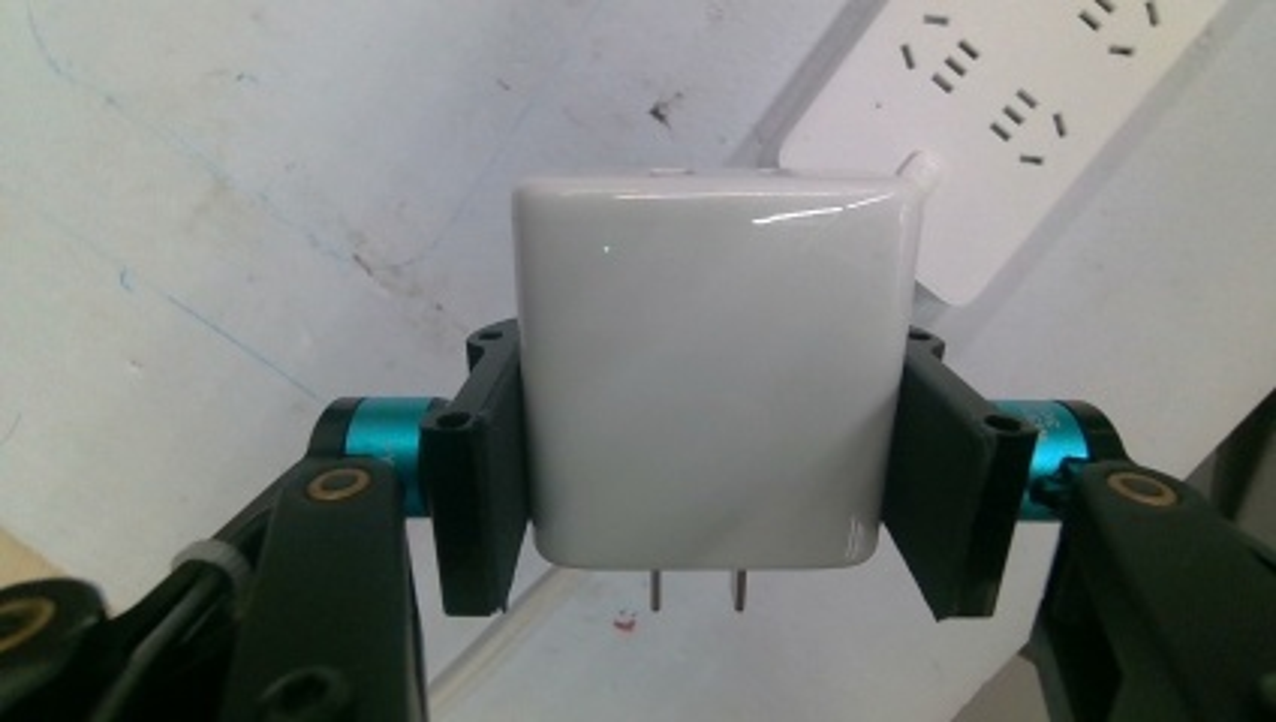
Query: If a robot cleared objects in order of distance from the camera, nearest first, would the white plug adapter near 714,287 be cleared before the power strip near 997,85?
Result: Yes.
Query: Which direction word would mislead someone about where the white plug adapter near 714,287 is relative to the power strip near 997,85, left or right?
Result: Right.
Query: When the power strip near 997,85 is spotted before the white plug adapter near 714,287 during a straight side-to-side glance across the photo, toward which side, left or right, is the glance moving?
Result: Left.
